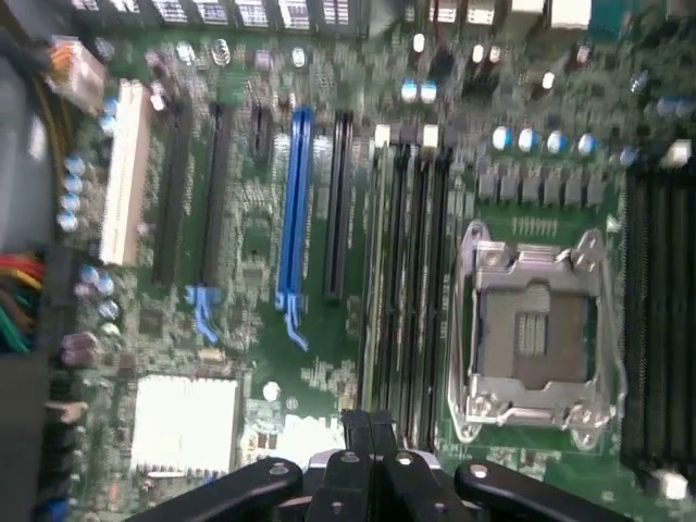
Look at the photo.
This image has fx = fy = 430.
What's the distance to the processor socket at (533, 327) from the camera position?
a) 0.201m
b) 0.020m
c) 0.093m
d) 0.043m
a) 0.201m

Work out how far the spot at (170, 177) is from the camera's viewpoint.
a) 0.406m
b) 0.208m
b) 0.208m

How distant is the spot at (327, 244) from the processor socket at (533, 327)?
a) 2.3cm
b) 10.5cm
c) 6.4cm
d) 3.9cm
b) 10.5cm

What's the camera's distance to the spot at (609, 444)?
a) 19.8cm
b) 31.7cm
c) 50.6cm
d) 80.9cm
a) 19.8cm

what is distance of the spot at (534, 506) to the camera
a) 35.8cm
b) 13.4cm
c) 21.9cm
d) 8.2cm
d) 8.2cm

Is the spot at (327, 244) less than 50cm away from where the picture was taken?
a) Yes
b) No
a) Yes

